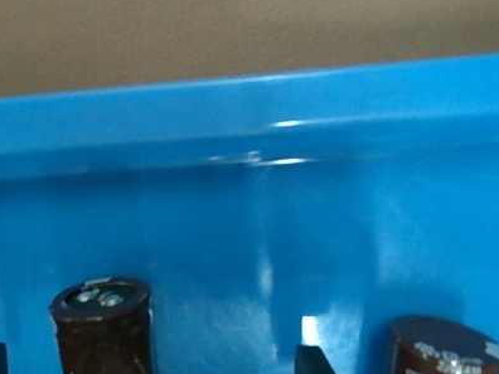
1. Scanning the image column by column from right to left, which do you reach first, the brown electrolytic capacitor at x=447, y=365 or the dark electrolytic capacitor at x=100, y=315?
the brown electrolytic capacitor
2. From the camera's view, is it false that the brown electrolytic capacitor at x=447, y=365 is to the left of the gripper?
yes
3. Suppose you stand behind the camera facing the same way. Which shoulder, right or left, is the dark electrolytic capacitor at x=100, y=315 farther from?
right
